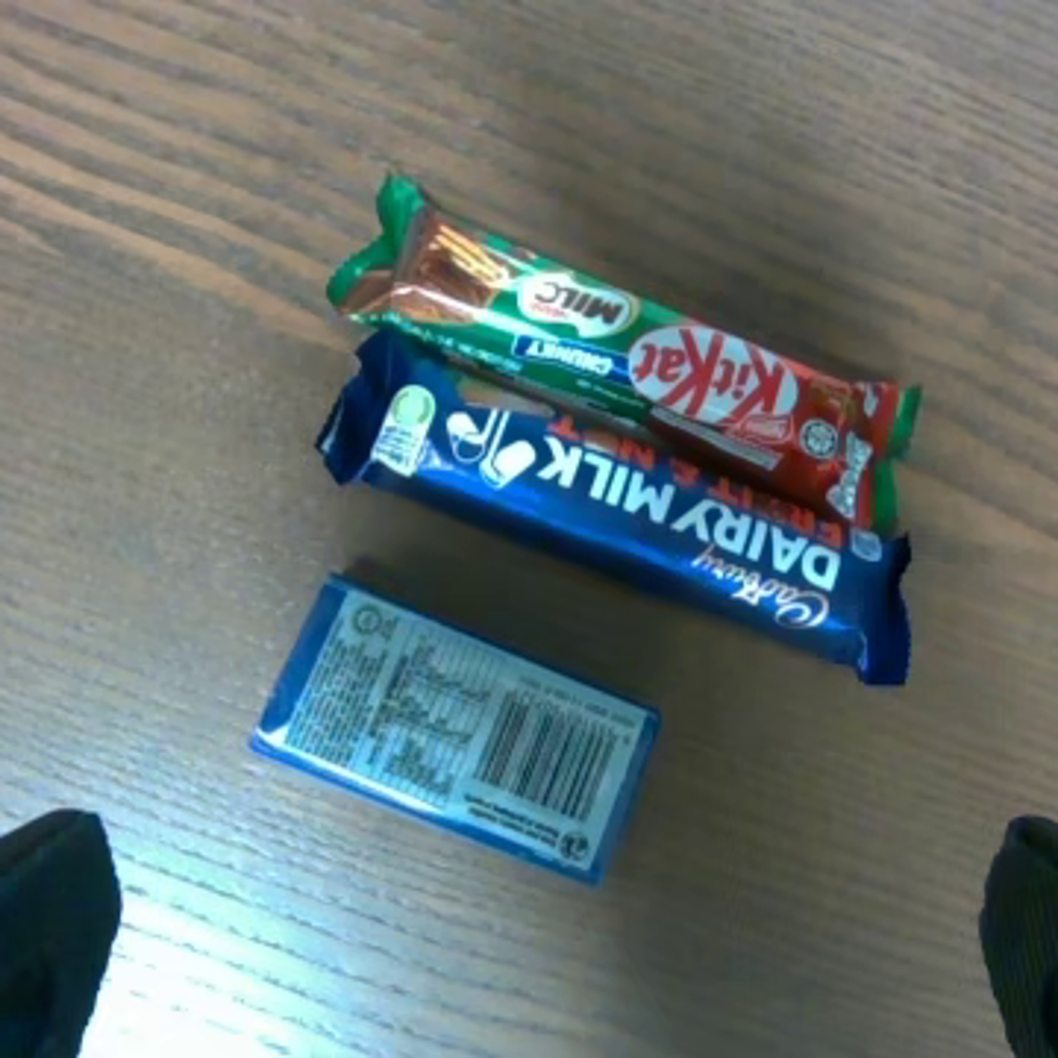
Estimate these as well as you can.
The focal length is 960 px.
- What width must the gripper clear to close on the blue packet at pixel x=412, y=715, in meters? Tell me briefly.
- About 0.036 m, judging by the image.
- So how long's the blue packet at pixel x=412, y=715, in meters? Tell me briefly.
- Looks like 0.076 m.
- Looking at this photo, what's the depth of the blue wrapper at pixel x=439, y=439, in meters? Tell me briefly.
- Roughly 0.212 m.
